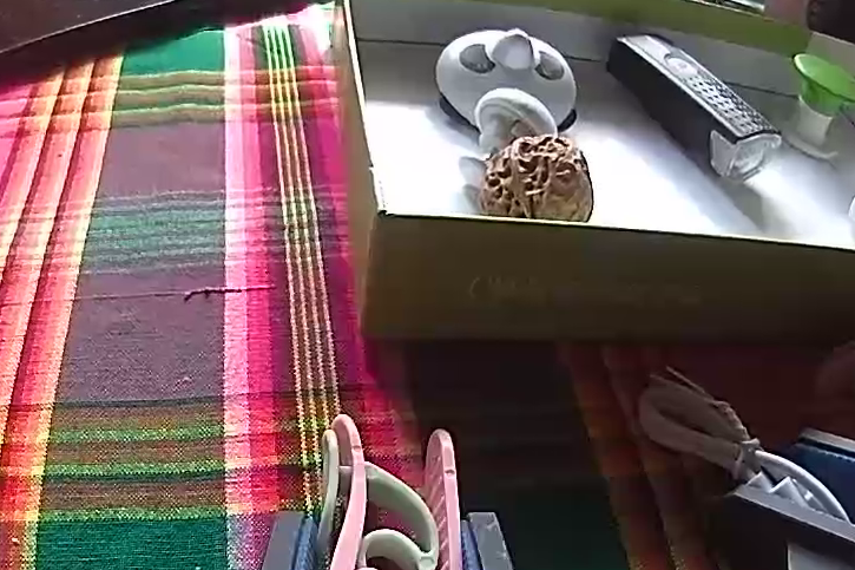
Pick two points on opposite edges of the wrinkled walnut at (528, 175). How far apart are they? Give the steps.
True span ≈ 2.5 cm
Opposite edges: (485, 173), (590, 179)
Apparent span = √((590 − 485)² + (179 − 173)²) = 105 px
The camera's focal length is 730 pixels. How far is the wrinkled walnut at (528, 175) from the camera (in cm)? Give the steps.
Depth = focal length × true span / apparent span = 730 × 2.5 / 105 = 17.4 cm
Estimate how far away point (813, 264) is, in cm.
15.0
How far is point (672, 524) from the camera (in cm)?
13.8
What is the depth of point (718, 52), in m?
0.258
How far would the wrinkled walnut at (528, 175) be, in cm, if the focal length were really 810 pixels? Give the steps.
Depth = focal length × true span / apparent span = 810 × 2.5 / 105 = 19.3 cm
